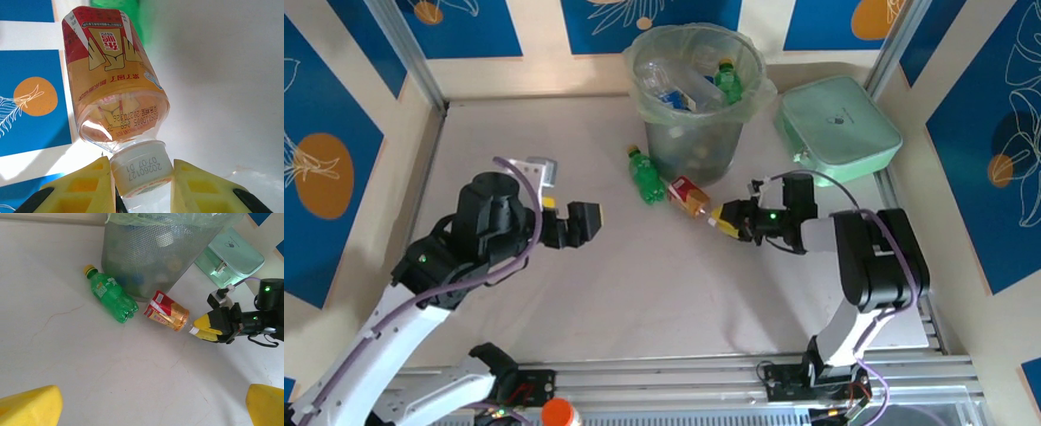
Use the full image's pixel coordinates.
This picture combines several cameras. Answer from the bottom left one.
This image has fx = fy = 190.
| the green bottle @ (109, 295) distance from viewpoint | 0.410m |
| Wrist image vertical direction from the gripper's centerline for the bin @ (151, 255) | Up |
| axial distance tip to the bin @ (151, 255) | 0.313m |
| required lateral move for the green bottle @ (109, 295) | Left |
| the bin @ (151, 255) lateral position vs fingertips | Left by 0.003m |
